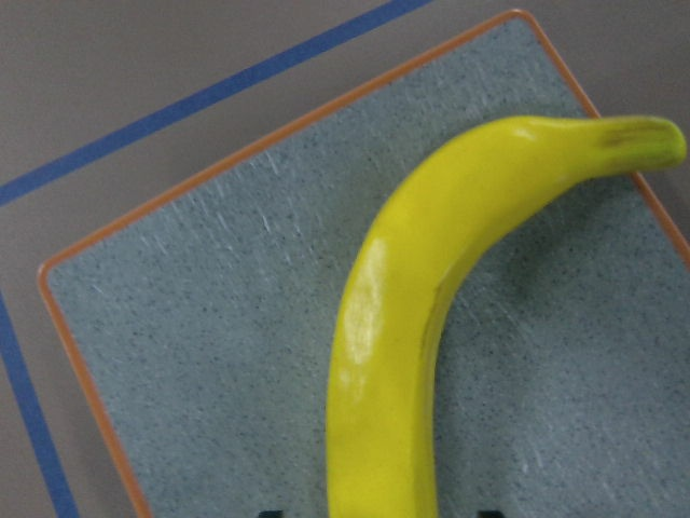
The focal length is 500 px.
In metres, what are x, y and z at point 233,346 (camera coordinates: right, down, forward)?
(-0.042, 0.032, 0.186)

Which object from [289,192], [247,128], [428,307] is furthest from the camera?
[247,128]

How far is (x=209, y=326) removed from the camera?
0.19 m

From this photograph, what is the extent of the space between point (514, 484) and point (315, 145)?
14.4 cm

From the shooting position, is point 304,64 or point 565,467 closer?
point 565,467

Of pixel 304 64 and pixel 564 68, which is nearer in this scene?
pixel 564 68

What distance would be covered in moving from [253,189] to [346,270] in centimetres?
4.7

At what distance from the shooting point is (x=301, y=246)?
189mm

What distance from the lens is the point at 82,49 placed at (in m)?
0.27

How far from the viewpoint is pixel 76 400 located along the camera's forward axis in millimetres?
240

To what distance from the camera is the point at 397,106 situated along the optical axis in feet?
0.62

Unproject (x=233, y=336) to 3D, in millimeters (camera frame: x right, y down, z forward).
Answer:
(-42, 28, 187)

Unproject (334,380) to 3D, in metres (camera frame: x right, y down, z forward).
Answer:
(-0.003, 0.040, 0.170)

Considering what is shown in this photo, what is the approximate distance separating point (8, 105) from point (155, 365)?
0.18 meters

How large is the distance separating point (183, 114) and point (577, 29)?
205 millimetres

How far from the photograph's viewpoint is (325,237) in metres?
0.19

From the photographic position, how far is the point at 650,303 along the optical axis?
7.00 inches

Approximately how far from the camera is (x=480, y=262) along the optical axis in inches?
7.65

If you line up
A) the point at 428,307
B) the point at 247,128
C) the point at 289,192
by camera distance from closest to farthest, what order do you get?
the point at 428,307
the point at 289,192
the point at 247,128

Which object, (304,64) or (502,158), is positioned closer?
(502,158)

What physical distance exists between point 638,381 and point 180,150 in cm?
22.7

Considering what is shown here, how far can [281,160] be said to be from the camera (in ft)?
0.62

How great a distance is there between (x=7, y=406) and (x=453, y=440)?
212 millimetres
